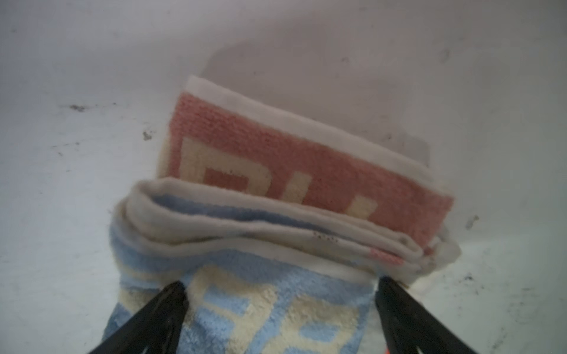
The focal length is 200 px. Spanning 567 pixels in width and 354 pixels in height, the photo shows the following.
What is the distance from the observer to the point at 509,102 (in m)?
0.085

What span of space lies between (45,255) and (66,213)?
0.096 ft

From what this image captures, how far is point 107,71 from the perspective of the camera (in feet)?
0.260

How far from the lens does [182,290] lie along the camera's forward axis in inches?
3.53

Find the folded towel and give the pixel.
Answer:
(245,269)

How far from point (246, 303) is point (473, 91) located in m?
0.127

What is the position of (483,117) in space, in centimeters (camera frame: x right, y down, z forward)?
(8.8, -2.3, 8.7)

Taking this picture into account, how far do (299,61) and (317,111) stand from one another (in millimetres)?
19

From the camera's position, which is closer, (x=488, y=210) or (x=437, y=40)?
(x=437, y=40)

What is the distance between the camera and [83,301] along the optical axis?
0.113 metres

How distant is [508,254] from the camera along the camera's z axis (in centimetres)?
10.7

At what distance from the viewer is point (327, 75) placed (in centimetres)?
8.1

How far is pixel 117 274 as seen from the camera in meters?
0.108

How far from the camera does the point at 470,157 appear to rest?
92mm

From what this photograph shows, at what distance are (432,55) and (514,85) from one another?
0.125 ft

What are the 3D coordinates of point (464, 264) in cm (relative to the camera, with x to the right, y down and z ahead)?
(10.1, 4.6, 10.9)
